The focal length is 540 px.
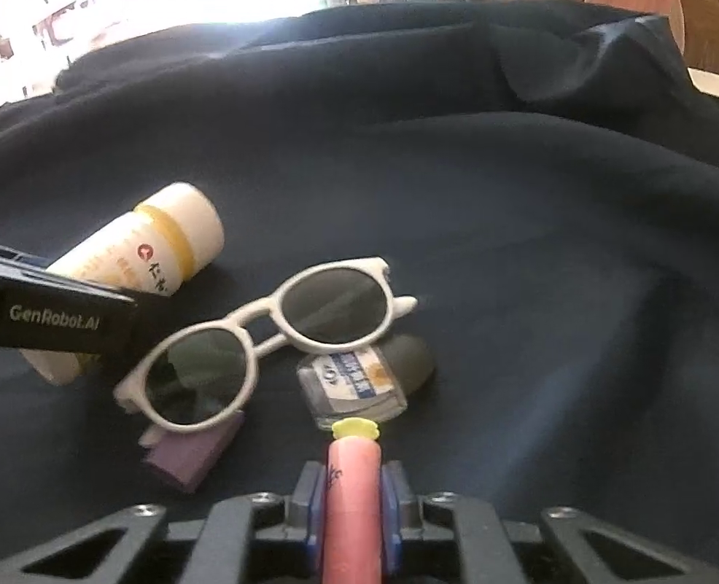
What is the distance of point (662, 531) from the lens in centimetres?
15.4

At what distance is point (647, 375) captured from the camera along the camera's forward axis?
0.20 m

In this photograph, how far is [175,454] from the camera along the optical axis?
0.18 metres

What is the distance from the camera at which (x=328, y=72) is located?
0.34 meters

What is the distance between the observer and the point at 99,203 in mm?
327

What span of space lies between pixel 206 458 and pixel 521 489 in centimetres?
10.9

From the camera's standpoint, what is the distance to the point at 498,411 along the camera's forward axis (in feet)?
0.64

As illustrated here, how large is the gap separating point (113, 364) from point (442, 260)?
6.38 inches

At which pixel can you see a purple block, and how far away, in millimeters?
(196, 456), 181 millimeters

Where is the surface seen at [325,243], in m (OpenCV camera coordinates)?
(-0.017, -0.025, 0.277)

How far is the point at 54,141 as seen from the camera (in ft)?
1.13

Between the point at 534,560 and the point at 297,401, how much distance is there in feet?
0.46

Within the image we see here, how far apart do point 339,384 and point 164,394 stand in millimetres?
67

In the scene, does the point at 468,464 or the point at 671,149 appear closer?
the point at 468,464

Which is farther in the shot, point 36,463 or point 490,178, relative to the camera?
point 490,178

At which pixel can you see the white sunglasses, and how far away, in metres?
[265, 346], 0.214 metres

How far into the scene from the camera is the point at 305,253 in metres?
0.27

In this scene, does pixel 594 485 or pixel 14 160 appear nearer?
pixel 594 485

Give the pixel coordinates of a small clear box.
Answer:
[353,394]

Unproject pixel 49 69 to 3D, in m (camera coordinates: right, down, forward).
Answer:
(-1.942, -1.464, 2.846)
